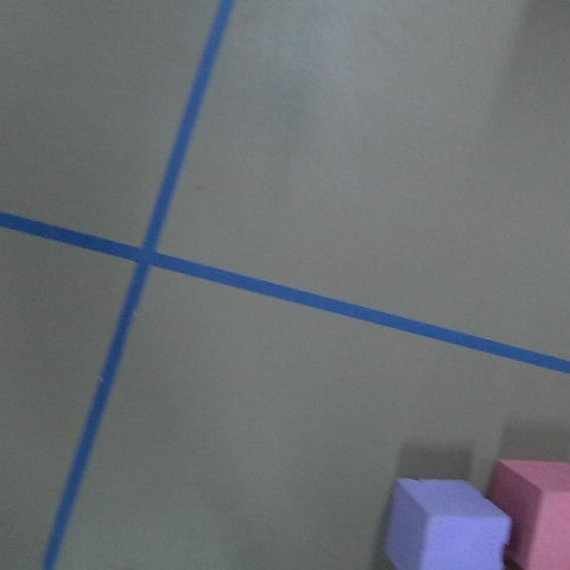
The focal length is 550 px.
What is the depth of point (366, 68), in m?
0.394
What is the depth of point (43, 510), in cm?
38.7
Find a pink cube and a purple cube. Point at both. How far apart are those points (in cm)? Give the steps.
Pink cube: at (562, 511), depth ≈ 40.4 cm
Purple cube: at (447, 527), depth ≈ 39.5 cm
Difference across the image ≈ 8.9 cm
Depth difference = 40.4 - 39.5 = 0.9 cm
Distance = sqrt(difference across the image^2 + depth difference^2) = sqrt(8.9^2 + 0.9^2) = 8.9 cm
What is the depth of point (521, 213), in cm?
41.0
